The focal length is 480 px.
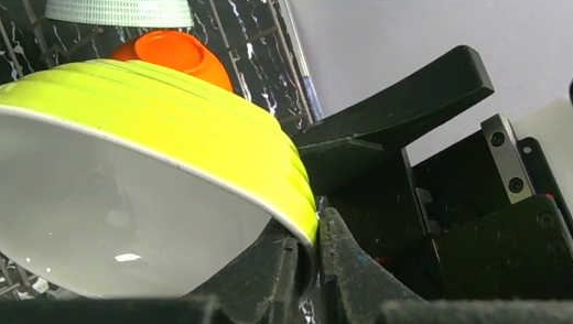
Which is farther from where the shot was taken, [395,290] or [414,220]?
[414,220]

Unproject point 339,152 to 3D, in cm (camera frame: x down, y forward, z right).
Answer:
(-0.4, 19.2, 2.2)

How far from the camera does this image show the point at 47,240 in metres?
0.165

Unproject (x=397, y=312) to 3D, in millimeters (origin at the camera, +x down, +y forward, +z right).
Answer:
(11, 34, 8)

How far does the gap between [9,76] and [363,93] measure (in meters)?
0.536

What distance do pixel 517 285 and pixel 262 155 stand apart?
0.353ft

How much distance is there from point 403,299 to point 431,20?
70.2cm

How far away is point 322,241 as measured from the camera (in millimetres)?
108

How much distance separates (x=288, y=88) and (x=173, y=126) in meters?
0.637

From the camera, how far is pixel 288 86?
0.739 m

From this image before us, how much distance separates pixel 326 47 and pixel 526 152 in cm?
66.1

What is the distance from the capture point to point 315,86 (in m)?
0.848

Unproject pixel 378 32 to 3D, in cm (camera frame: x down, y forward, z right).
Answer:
(-20.8, 75.4, 14.9)

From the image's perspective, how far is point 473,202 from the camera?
0.195 meters

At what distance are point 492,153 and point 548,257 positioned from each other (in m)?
0.047

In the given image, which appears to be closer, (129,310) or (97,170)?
(129,310)

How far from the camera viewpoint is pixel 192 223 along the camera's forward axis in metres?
0.172

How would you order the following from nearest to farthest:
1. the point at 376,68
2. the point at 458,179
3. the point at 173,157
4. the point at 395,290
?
the point at 395,290 → the point at 173,157 → the point at 458,179 → the point at 376,68

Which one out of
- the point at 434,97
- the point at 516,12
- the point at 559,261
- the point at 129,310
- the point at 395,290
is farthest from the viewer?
the point at 516,12

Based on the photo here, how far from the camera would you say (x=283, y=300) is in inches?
3.06

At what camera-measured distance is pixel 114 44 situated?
503 millimetres

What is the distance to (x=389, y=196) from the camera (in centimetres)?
20.8

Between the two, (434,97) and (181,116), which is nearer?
(181,116)
